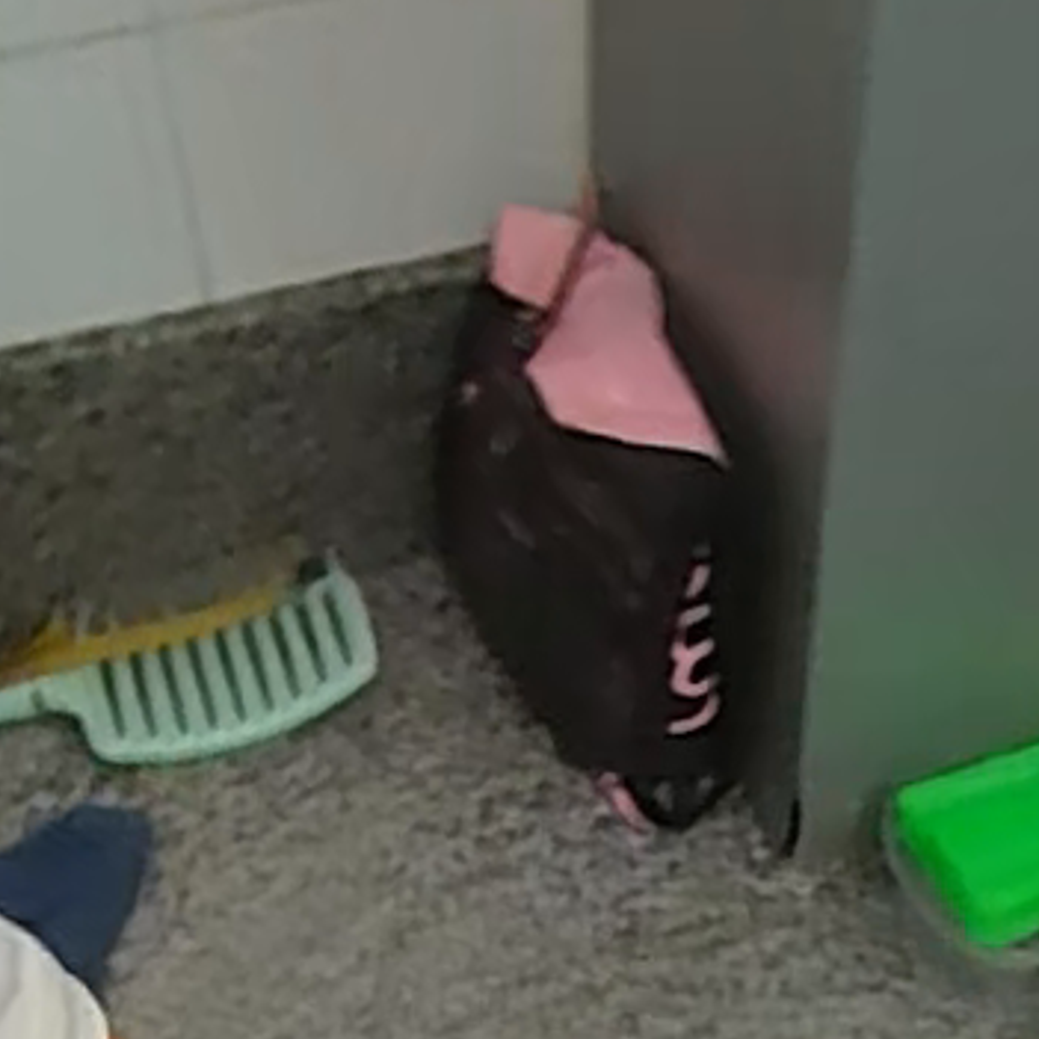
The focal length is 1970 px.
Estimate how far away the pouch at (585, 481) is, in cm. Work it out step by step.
Edges: (596, 224), (604, 796)
Actual span ≈ 22.6 cm
Span in pixels = √((604 − 596)² + (796 − 224)²) = 572 px
Distance from the camera = focal length × actual span ÷ span in pixels = 1970 × 22.6 ÷ 572 = 77.8 cm
